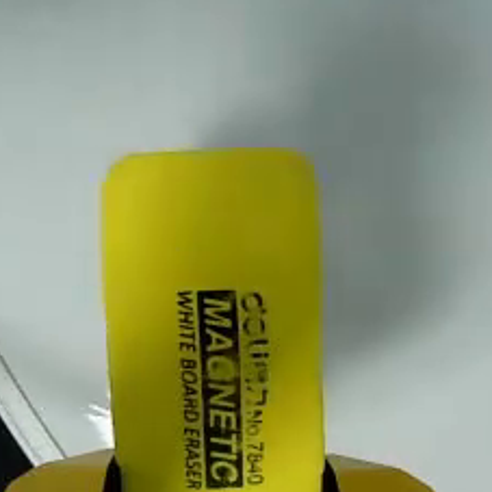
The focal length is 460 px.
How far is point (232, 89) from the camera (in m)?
0.178
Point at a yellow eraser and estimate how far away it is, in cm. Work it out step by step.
Location: (213, 230)
Opposite edges: (112, 376), (320, 367)
Size in pixels = sqrt((320 - 112)^2 + (376 - 367)^2) = 208 px
Real size: about 4.2 cm
Depth = focal length * real size / size in pixels = 460 * 4.2 / 208 = 9.3 cm
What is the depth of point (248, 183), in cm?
9.1
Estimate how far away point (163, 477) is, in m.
0.087
